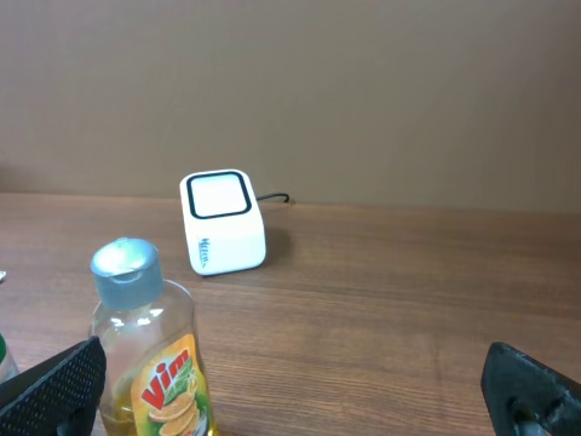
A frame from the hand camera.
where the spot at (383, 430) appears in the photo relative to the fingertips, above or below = below
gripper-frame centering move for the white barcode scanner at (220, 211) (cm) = 8.9 to the left and 11.5 down
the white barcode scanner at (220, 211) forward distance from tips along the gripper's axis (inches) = 13.9
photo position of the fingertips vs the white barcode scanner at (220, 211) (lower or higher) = lower
